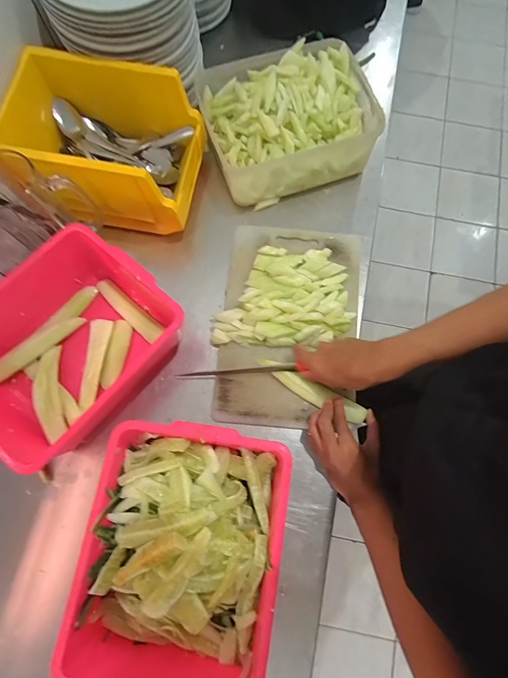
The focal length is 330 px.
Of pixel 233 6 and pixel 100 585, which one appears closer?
pixel 100 585

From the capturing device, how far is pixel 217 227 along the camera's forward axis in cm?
63.4

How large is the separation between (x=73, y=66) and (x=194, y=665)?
0.876 meters

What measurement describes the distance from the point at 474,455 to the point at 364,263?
422 mm

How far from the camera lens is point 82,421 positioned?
0.496 meters

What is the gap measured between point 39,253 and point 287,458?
48.4 cm

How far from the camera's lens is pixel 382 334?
1.481 metres

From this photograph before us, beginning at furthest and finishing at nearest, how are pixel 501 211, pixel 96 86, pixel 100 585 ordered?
pixel 501 211 → pixel 96 86 → pixel 100 585

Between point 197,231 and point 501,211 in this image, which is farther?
point 501,211

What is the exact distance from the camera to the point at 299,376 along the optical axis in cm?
52.4

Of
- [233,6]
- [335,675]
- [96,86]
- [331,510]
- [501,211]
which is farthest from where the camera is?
[501,211]

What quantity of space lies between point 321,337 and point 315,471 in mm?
214

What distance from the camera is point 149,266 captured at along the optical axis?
24.21 inches

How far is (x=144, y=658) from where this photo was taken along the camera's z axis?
1.266ft

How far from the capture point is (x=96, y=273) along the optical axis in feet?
1.999

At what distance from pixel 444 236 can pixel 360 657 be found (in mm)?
1851

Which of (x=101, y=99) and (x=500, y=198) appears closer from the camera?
(x=101, y=99)

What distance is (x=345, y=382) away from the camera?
0.455 m

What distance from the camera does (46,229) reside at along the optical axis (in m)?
0.545

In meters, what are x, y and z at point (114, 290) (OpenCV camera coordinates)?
(-0.236, -0.079, 0.597)

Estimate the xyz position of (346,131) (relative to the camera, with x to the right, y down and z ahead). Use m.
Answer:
(0.168, -0.369, 0.625)

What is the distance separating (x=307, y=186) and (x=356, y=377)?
0.391 metres

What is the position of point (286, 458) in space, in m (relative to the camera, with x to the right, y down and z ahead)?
(0.042, 0.157, 0.422)
